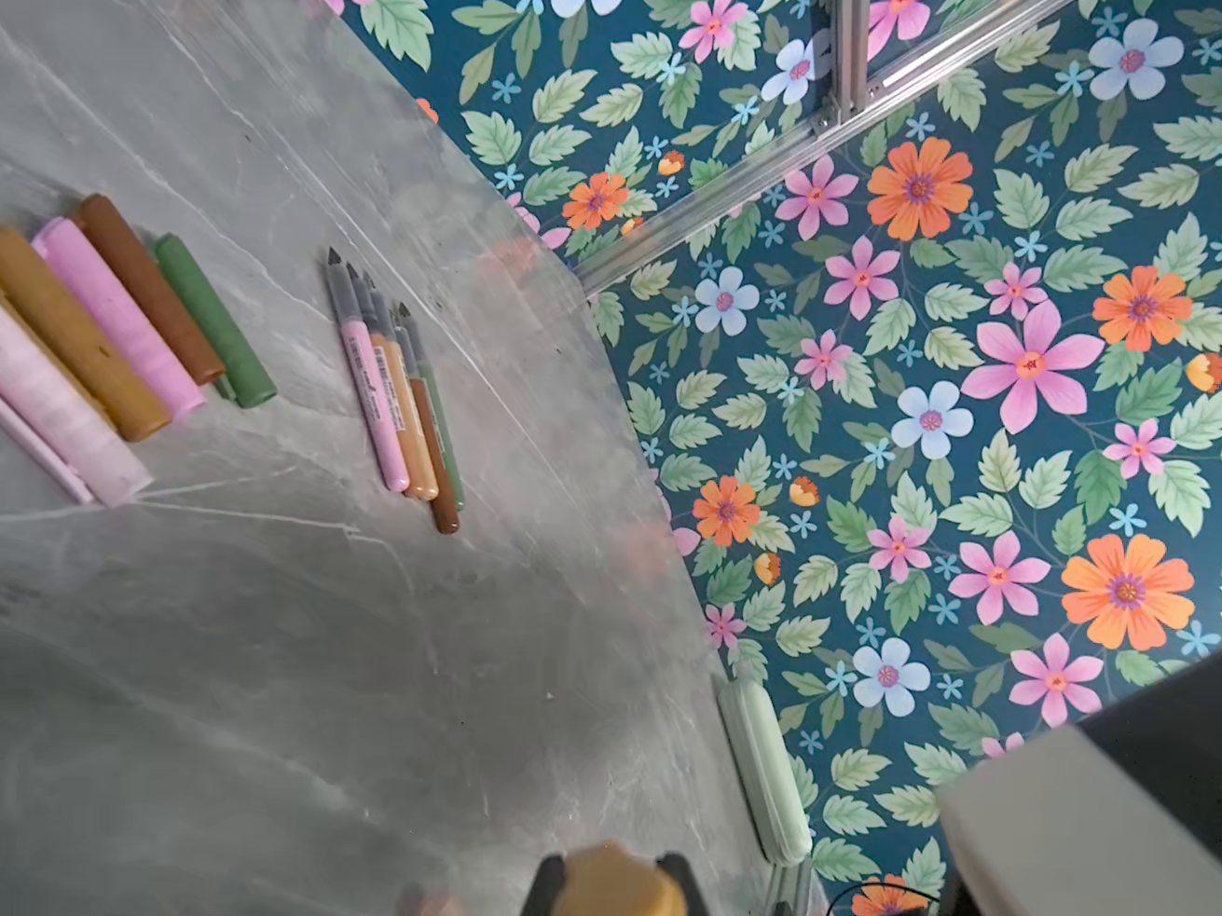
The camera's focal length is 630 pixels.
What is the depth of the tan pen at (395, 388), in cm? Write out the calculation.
True span ~ 12.0 cm
Opposite edges: (366, 275), (425, 501)
Apparent span = sqrt((425 - 366)**2 + (501 - 275)**2) = 234 px
Depth = focal length * true span / apparent span = 630 * 12.0 / 234 = 32.3 cm
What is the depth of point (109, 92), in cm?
23.0
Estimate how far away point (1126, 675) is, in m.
0.69
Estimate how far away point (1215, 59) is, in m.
0.68
